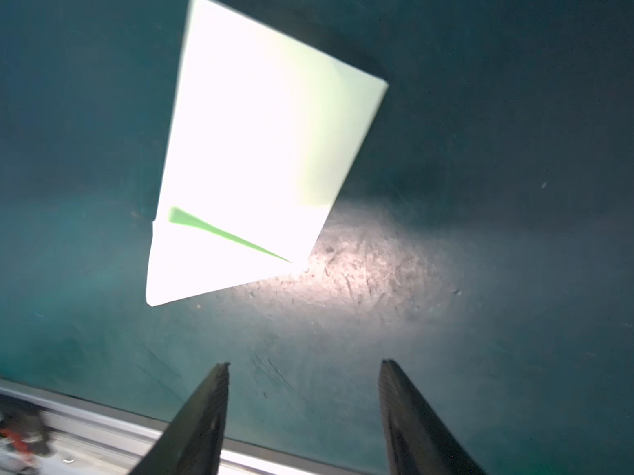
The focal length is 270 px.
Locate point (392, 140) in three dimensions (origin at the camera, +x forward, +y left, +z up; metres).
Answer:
(0.132, -0.036, 0.044)

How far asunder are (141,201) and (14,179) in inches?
5.22

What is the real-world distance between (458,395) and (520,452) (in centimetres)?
4.6

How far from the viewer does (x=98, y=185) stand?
185 mm

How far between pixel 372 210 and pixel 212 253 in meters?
0.11

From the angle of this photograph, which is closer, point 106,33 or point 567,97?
point 567,97

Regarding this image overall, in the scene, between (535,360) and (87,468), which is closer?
(535,360)

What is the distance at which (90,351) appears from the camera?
25.4 centimetres

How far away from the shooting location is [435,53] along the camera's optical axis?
0.12m

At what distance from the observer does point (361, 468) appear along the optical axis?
21.2 centimetres

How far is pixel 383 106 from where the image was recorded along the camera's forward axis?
0.13 metres

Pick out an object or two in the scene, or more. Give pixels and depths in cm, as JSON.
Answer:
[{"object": "paper plane", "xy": [254, 165], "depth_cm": 15.1}]

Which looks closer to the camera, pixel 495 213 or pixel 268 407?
pixel 495 213

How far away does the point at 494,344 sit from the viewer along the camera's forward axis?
15.5cm

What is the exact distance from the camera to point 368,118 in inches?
5.16

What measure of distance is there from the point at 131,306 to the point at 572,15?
0.30 m

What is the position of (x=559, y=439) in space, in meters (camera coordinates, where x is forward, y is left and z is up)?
(0.165, -0.130, -0.102)

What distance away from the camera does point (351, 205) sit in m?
0.15
